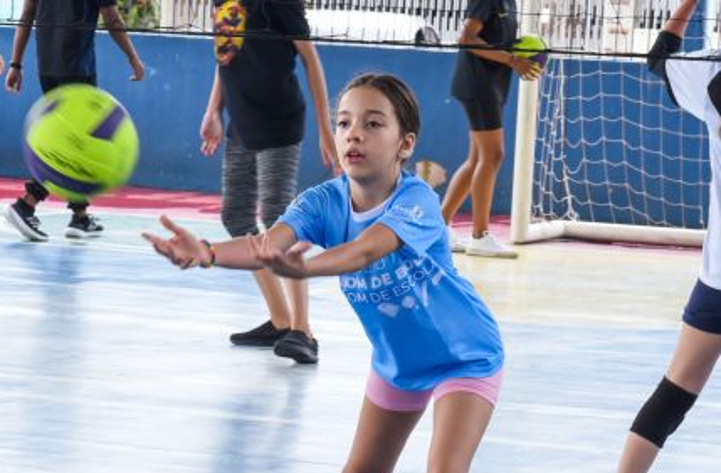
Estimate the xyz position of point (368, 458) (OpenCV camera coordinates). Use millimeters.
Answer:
(20, 532, 5389)

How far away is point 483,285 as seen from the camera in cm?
1297

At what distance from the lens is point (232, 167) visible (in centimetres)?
1005

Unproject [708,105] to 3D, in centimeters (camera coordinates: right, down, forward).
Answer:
(95, -36, 625)

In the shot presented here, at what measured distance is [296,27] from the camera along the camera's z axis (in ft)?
32.1

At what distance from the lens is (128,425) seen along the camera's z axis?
26.7 ft

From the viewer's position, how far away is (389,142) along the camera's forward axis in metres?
5.20

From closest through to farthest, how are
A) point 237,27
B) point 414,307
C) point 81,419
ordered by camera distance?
1. point 414,307
2. point 81,419
3. point 237,27

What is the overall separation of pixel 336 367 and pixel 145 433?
6.07 ft

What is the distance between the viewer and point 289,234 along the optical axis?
503 cm

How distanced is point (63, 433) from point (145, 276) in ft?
15.4

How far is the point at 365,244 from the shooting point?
495cm

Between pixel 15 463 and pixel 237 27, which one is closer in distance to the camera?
pixel 15 463

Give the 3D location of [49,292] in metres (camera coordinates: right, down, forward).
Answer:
(-1.63, 0.29, 11.73)

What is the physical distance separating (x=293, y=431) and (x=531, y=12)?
7370 millimetres

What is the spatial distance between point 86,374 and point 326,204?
4.21 metres

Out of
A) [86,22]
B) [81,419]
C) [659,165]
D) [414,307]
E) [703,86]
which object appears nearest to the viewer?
[414,307]

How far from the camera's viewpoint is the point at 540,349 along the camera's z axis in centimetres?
1049

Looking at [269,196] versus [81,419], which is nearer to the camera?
[81,419]

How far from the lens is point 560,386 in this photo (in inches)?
372

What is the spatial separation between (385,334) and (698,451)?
313 cm

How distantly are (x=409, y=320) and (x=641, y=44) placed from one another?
1903cm

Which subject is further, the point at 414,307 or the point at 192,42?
the point at 192,42
